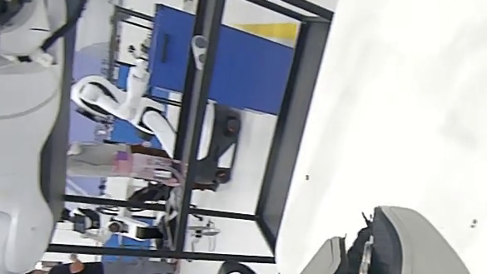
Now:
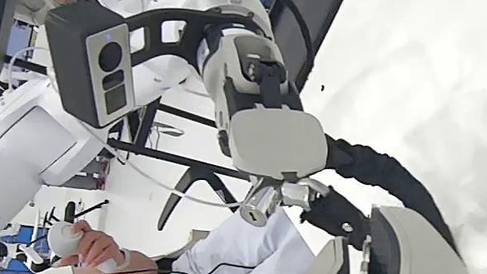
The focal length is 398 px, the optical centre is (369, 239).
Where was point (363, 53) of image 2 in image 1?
[333, 141]
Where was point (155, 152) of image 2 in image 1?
[193, 254]
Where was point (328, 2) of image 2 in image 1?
hidden
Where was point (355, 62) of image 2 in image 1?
[328, 150]
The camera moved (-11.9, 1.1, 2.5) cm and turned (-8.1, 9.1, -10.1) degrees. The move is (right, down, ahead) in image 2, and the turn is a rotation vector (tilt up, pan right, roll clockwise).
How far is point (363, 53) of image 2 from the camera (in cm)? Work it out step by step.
In image 1: (333, 141)
Lens distortion: small
Corrected for the turn = (333, 141) rotated by (8.1, -9.1, 10.1) degrees = (289, 65)
Shift in x = 289 − 363 = -74 px
Pixels from centre = 289 − 369 = -80 px
Depth = (focal length × move right − pixels from centre × move ahead) / shift = (398 × (-11.9) − (-80) × 2.5) / (-74) = (-4736.2 − (-200)) / (-74) = -4536.2 / (-74) = 61.3 cm
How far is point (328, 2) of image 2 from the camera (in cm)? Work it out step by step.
In image 1: hidden, so can't triangulate
Estimated depth ≈ 105.9 cm
